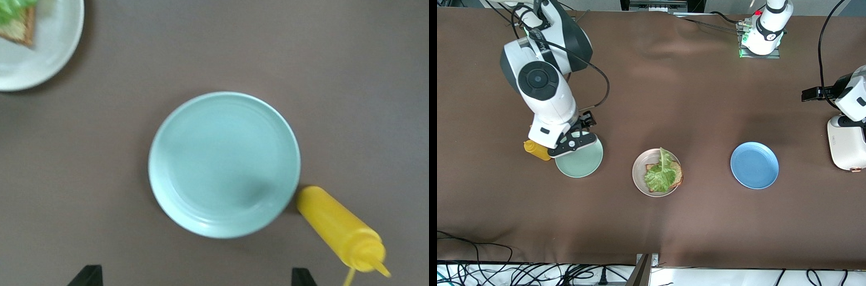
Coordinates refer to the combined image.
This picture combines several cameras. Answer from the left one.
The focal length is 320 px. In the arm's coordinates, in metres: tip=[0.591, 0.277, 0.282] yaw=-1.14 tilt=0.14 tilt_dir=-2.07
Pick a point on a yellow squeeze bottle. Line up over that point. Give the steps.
Yellow squeeze bottle: at (337, 223)
Going straight down, the gripper lands at: (192, 154)
Offset right in the image ≈ 0.162 m
Offset up in the image ≈ -0.064 m
Image right, in the arm's axes = (cos(yaw), sin(yaw)) = (cos(-1.14), sin(-1.14)) = (0.418, -0.909)
Image up, in the arm's axes = (-sin(yaw), cos(yaw)) = (0.909, 0.418)
Move = offset right * image right + offset up * image up = 0.162 * (0.418, -0.909) + (-0.064) * (0.909, 0.418) = (0.010, -0.174) m
Goal = tip + move = (0.591, 0.277) + (0.010, -0.174) = (0.601, 0.103) m
Length of the move = sqrt(0.010^2 + (-0.174)^2) = 0.174 m
Lined up to begin with (within 0.02 m)? 0.174 >= 0.02, so no
